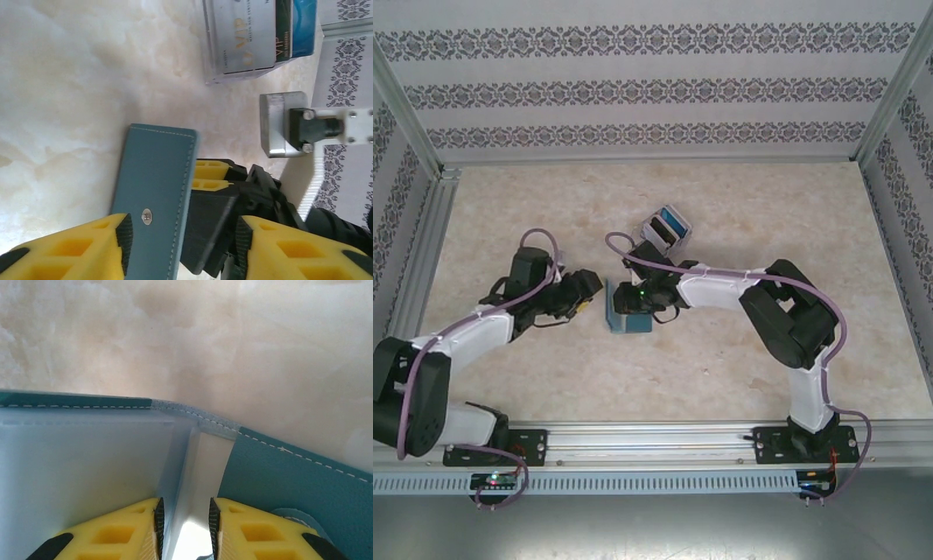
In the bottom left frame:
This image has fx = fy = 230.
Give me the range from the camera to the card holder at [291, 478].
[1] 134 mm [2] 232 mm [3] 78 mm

[3]

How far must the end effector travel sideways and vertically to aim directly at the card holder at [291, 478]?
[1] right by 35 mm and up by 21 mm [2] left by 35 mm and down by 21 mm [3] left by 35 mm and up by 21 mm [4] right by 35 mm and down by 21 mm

[1]

